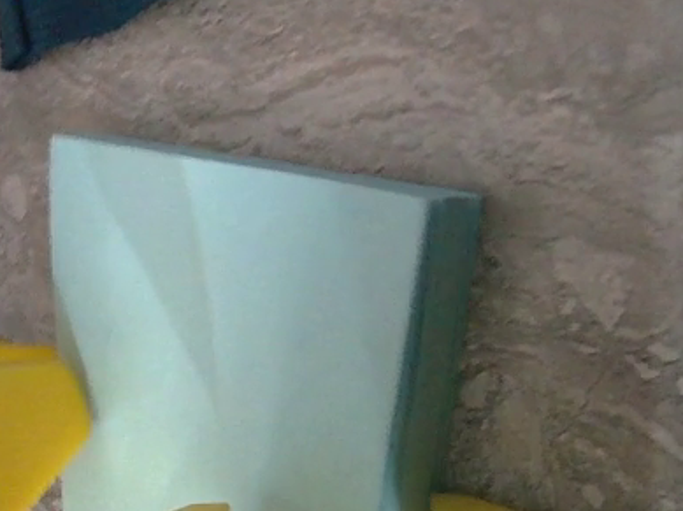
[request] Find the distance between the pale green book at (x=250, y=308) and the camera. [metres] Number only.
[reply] 0.094
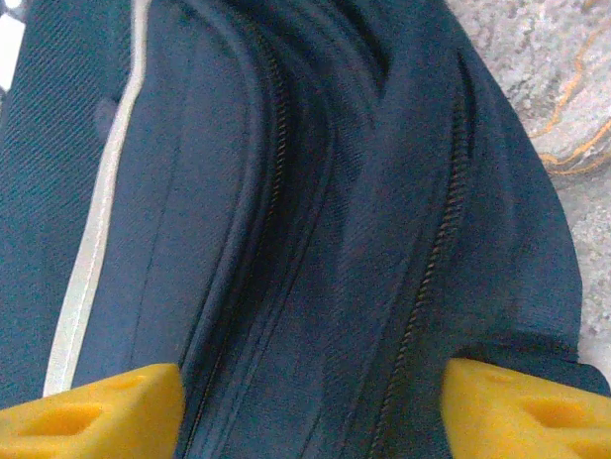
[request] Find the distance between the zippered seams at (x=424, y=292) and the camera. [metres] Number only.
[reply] 0.078
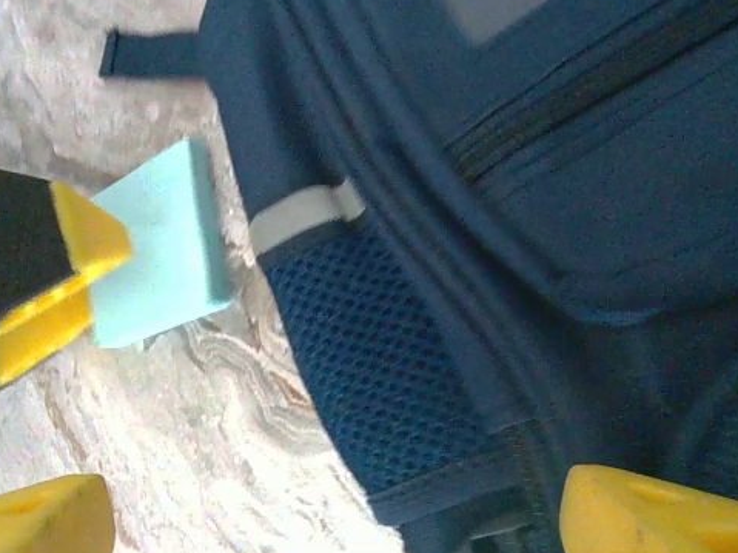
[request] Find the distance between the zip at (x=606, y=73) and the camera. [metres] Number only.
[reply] 0.119
